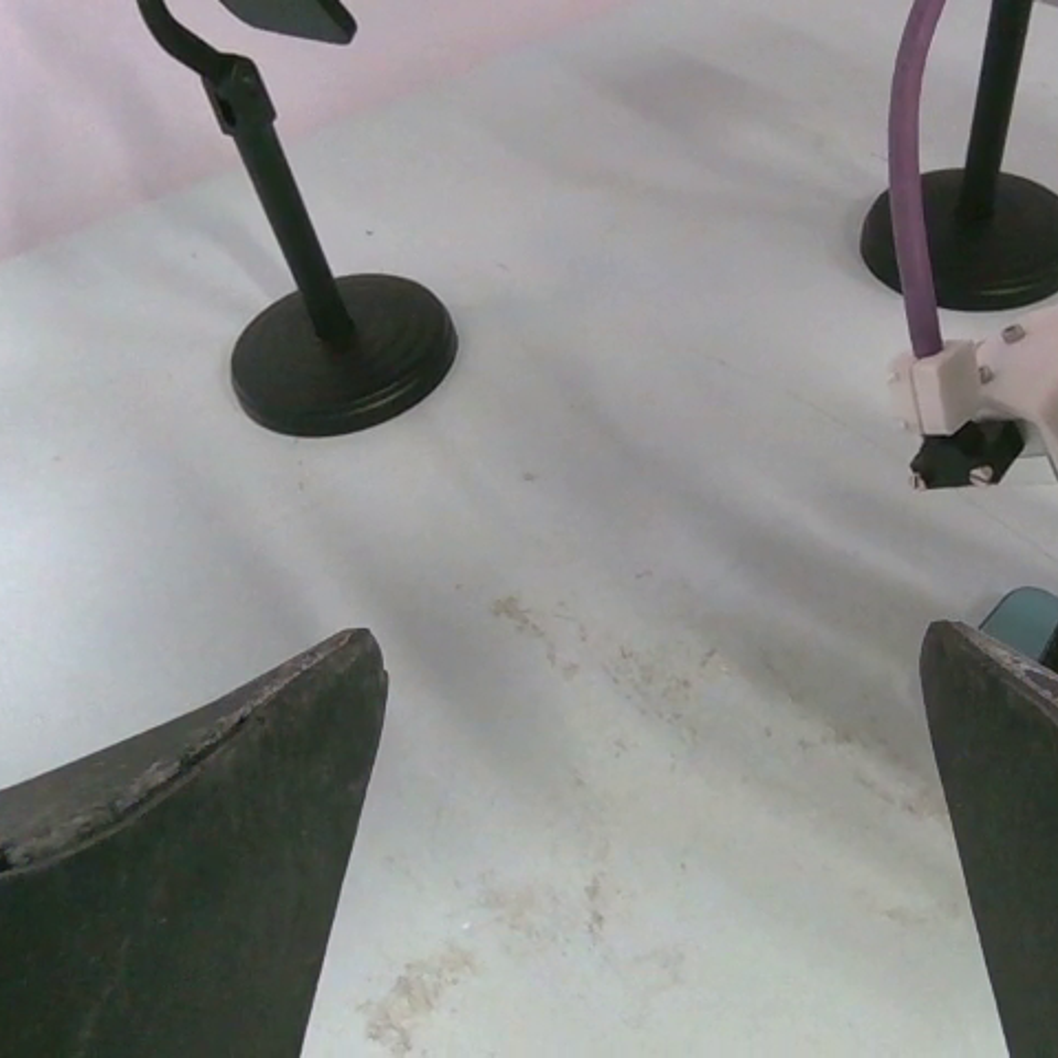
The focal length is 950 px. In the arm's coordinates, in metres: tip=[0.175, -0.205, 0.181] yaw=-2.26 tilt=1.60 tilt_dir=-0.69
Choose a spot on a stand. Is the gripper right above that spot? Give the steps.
Stand: at (1003, 225)
Where the gripper would land: (694, 975)
Gap right in the picture ~ 0.173 m
Gap up in the picture ~ 0.355 m
Picture right, in the arm's axes = (cos(yaw), sin(yaw)) = (cos(-2.26), sin(-2.26)) = (-0.636, -0.772)
Picture up, in the arm's axes = (-sin(yaw), cos(yaw)) = (0.772, -0.636)
Move = gap right * picture right + gap up * picture up = 0.173 * (-0.636, -0.772) + 0.355 * (0.772, -0.636) = (0.164, -0.359) m
Target = tip + move = (0.175, -0.205) + (0.164, -0.359) = (0.339, -0.564) m
Distance to move = sqrt(0.164**2 + (-0.359)**2) = 0.395 m
Lined up (within 0.02 m)? 0.395 >= 0.02, so no
